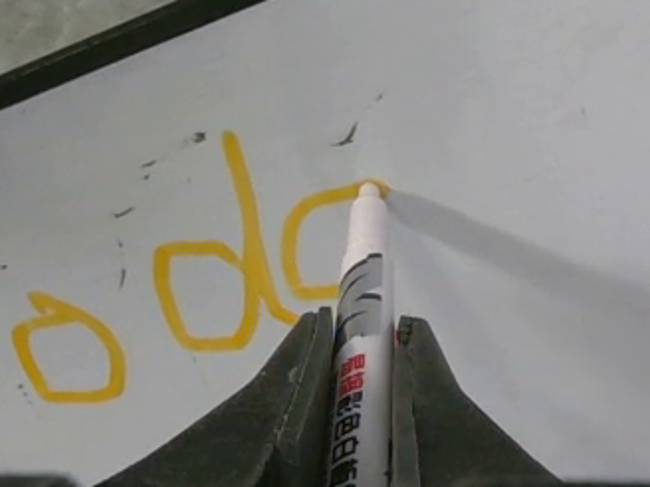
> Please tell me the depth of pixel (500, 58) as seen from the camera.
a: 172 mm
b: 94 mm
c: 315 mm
a: 172 mm
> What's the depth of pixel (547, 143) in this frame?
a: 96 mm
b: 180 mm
b: 180 mm
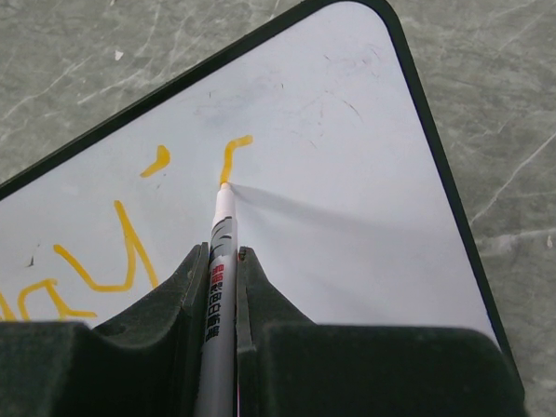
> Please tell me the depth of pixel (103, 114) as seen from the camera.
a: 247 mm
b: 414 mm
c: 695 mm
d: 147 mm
b: 414 mm
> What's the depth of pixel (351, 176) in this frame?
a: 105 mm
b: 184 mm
b: 184 mm
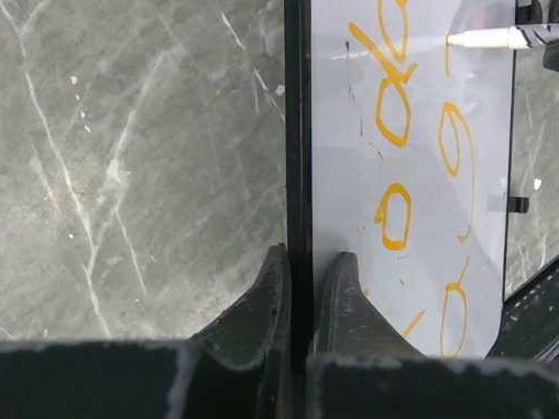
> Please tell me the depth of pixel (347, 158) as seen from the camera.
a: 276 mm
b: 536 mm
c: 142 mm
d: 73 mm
c: 142 mm
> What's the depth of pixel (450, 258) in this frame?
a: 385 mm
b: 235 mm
b: 235 mm
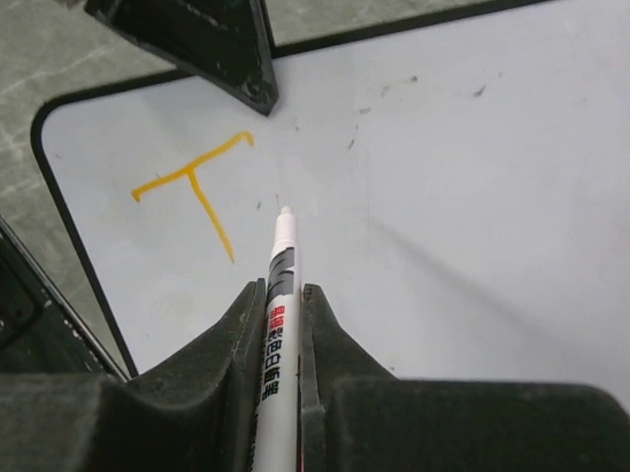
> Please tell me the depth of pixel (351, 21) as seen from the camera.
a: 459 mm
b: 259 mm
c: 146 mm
a: 459 mm
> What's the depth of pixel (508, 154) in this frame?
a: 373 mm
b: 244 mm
b: 244 mm
